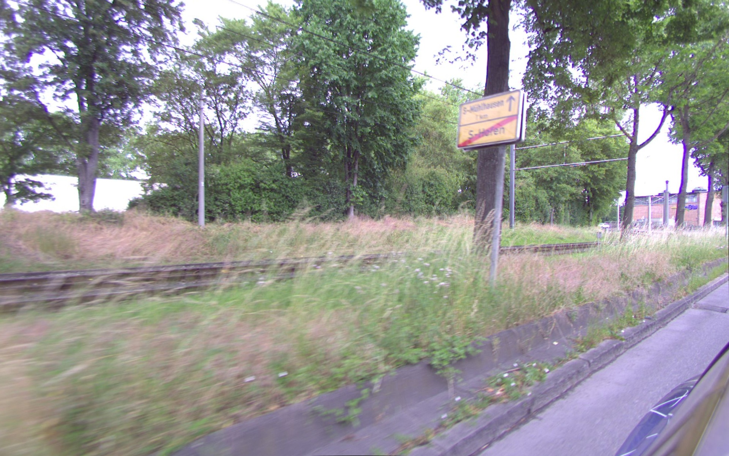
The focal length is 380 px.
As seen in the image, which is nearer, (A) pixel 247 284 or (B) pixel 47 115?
(A) pixel 247 284

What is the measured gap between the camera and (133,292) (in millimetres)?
7729

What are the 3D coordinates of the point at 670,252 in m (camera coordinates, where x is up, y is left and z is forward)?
(-0.64, -7.24, 8.78)

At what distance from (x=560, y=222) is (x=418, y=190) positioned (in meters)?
24.3

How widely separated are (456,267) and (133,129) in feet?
57.6

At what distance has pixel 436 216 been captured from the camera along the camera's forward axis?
27.5 m

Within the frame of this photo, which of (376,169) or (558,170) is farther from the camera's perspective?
(558,170)

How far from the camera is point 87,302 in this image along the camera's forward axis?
284 inches

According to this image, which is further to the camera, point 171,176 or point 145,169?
point 145,169

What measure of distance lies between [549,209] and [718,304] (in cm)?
3353

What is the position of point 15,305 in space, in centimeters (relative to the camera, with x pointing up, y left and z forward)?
(-138, 604, 661)

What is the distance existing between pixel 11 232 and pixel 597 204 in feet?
191

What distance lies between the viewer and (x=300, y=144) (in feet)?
62.5

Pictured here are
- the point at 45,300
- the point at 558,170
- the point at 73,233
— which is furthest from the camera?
the point at 558,170

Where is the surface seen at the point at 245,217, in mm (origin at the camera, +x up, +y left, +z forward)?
(298, 5423, 17870)

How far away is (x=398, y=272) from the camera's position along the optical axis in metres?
4.99

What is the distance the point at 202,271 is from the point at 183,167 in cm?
637

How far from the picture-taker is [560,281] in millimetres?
5243

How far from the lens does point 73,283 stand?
876 centimetres

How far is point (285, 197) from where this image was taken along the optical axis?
19.4 m

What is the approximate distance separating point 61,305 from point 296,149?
15128 mm

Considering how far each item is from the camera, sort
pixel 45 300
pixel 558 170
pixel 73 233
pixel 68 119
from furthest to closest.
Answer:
pixel 558 170 → pixel 68 119 → pixel 73 233 → pixel 45 300

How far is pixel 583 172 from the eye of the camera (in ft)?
142
